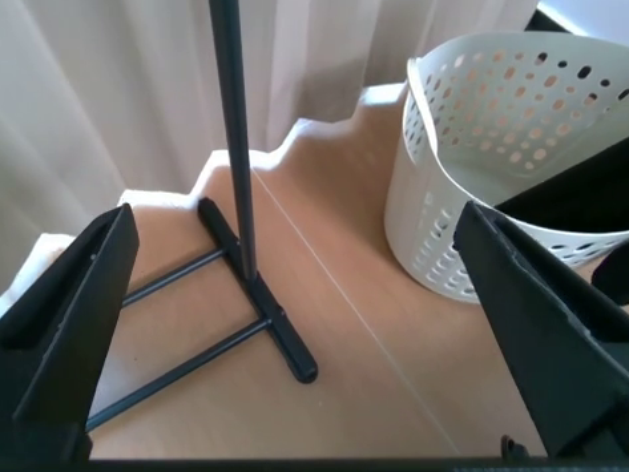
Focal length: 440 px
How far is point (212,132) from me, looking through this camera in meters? 0.838 m.
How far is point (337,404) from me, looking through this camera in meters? 0.708 m.
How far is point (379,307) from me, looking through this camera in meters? 0.802 m.
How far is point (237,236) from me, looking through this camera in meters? 0.840 m.
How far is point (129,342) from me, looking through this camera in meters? 0.722 m.
